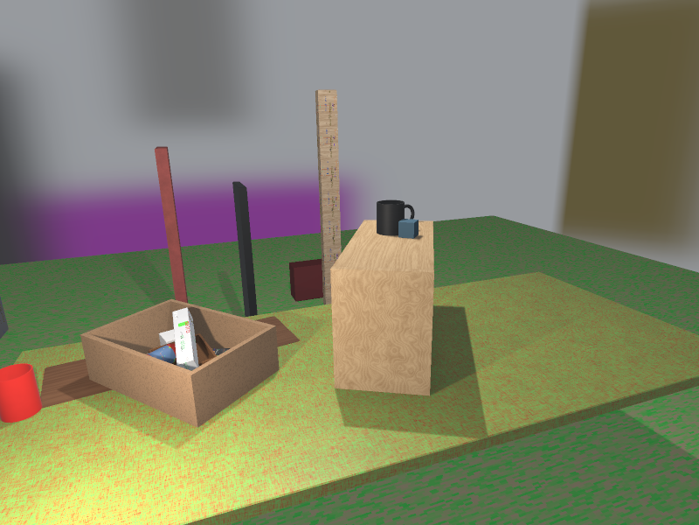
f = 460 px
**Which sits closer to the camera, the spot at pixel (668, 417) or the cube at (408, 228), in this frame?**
the cube at (408, 228)

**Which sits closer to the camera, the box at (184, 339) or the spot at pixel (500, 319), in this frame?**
the box at (184, 339)

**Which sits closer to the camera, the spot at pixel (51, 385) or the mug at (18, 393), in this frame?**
the mug at (18, 393)

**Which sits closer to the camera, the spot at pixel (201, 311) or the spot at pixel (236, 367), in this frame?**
the spot at pixel (236, 367)

